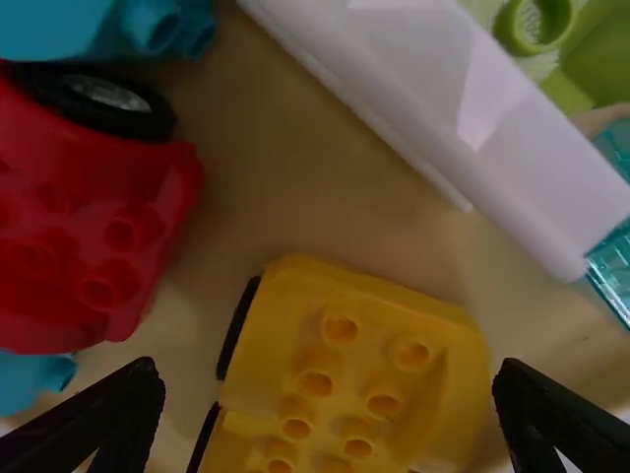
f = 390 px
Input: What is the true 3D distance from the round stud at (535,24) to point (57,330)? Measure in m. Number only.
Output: 0.116
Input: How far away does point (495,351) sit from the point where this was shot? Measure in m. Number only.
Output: 0.113
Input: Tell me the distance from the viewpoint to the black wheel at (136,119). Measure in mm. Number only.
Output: 77
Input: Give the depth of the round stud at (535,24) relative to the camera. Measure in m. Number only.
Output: 0.060
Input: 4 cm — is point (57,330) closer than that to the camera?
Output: no
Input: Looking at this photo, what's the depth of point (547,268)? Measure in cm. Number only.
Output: 5.7
